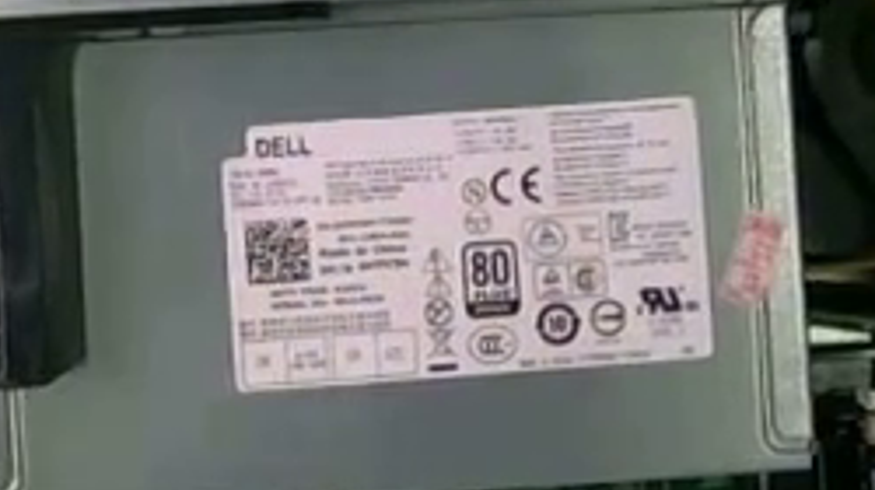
1. How long does the white label located at (488,239) measure from end to end? [centimetres] A rough figure will do. Reply in plain English.
8 centimetres.
2. Wider than 9 centimetres? I mean the white label located at (488,239).
No
3. how far away is the white label located at (488,239) from the camera in this shot
[centimetres] A rough figure will do. Reply in plain English.
22 centimetres or so.
